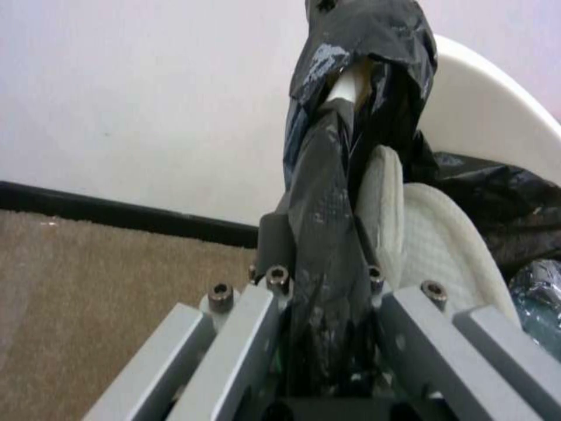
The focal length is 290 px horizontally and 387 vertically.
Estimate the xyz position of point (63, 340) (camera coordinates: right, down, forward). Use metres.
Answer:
(-0.350, 0.157, 0.457)

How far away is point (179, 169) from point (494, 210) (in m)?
0.480

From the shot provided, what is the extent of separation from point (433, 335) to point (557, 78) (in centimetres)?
66.5

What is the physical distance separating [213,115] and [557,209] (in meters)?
0.425

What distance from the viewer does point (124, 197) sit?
55.9 centimetres

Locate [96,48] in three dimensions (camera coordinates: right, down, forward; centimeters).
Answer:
(-25.0, -16.7, 38.6)

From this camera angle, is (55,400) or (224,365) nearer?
(224,365)

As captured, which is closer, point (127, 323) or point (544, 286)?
point (544, 286)

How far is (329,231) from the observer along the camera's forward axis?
0.326 ft

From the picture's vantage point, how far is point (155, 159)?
509 mm

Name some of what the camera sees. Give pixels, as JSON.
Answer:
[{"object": "slipper", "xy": [432, 246]}]

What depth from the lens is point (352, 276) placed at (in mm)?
92

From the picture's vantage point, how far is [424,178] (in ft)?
0.604

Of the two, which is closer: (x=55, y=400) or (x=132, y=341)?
(x=55, y=400)

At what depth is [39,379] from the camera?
0.422 m

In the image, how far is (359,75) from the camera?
0.433 feet

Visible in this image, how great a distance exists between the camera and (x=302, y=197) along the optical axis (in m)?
0.110

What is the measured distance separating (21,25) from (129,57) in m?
0.124
